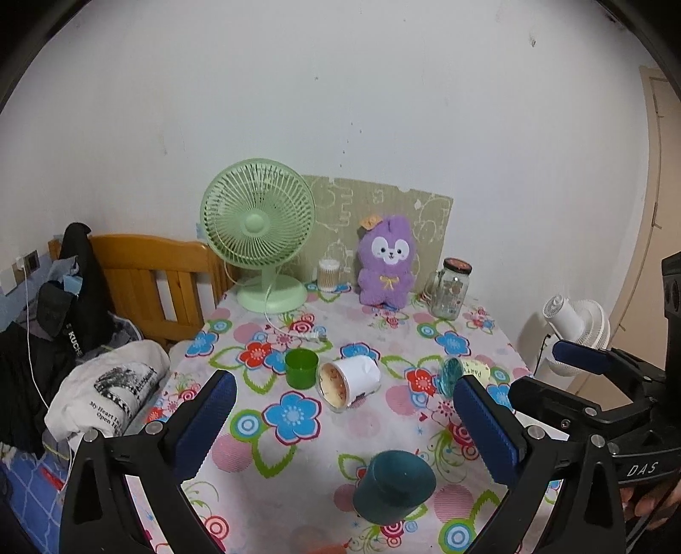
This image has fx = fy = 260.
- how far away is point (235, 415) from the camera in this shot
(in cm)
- It's about 32.2 cm away.
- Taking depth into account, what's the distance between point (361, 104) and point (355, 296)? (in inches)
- About 18.9 in apart.
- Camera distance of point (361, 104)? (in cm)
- 49.1 cm.
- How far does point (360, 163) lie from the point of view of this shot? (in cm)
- Maybe 56.6 cm.
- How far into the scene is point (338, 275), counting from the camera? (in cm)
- Close to 66.1 cm.
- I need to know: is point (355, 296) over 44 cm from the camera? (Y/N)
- Y
